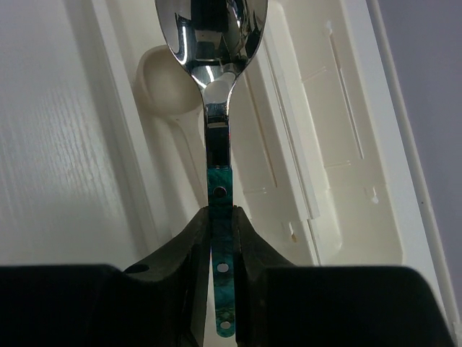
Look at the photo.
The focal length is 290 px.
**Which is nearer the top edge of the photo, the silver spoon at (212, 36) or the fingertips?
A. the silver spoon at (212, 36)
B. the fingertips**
A.

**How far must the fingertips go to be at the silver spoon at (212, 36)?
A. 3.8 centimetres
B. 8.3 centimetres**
B.

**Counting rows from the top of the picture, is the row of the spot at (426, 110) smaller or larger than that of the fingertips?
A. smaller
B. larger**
A.

